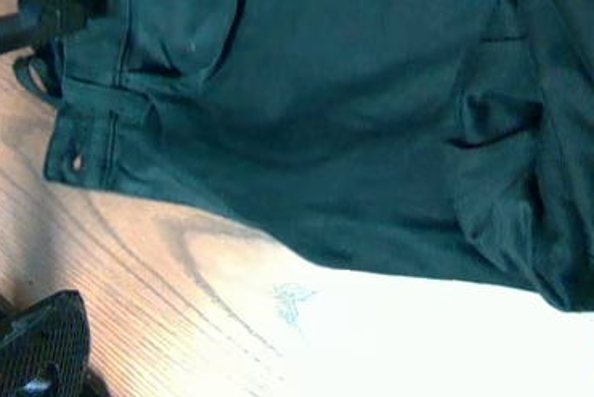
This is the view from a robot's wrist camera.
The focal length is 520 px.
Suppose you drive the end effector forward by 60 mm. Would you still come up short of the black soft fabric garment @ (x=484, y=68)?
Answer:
yes
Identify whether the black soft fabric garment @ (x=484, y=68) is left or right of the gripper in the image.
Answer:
I'd say right.
